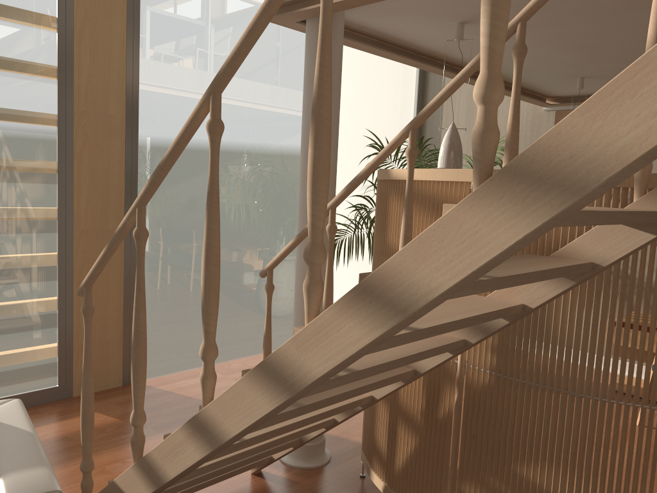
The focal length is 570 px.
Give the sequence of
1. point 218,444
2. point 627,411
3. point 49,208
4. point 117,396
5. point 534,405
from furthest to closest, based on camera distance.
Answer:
point 117,396
point 49,208
point 534,405
point 627,411
point 218,444

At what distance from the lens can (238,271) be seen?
16.0 ft

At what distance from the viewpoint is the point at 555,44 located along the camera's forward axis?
3493 millimetres

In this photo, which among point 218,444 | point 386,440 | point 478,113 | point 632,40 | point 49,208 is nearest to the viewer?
point 478,113

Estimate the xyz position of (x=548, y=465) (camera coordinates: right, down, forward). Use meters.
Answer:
(0.80, 0.80, 2.07)

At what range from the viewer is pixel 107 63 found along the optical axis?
153 inches

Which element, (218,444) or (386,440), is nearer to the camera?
(218,444)

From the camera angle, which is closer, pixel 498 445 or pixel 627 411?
pixel 627 411

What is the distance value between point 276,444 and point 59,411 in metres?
2.09

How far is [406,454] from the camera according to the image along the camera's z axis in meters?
2.57

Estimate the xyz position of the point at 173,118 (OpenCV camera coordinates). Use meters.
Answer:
(-1.17, -0.97, 4.29)

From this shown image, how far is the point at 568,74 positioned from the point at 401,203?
2524mm

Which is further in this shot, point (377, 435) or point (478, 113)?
point (377, 435)

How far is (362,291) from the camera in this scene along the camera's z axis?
3.92 ft

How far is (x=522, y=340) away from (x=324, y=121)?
1282 millimetres

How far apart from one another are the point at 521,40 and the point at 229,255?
3338mm

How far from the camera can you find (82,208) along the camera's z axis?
387 centimetres

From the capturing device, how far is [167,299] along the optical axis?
443 cm

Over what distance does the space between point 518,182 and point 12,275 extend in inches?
139

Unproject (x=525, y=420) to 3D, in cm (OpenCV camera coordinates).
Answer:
(73, 65, 212)

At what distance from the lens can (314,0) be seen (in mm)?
2826

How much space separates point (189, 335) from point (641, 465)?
129 inches

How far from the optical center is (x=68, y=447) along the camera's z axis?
3.23 meters
